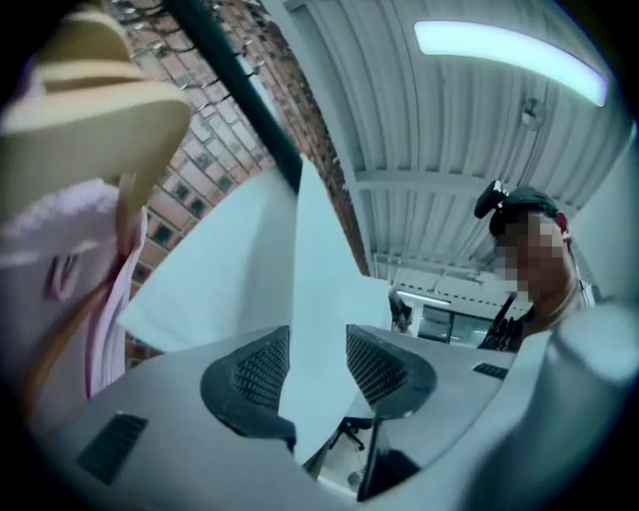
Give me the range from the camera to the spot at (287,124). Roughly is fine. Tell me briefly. Roughly 56 cm.
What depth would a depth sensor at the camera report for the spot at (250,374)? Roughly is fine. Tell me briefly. Close to 6 cm.
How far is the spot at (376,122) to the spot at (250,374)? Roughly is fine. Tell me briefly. Roughly 160 cm in a straight line.
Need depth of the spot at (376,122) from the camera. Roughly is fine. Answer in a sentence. It's 99 cm away.
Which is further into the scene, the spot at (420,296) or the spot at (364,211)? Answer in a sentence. The spot at (420,296) is more distant.
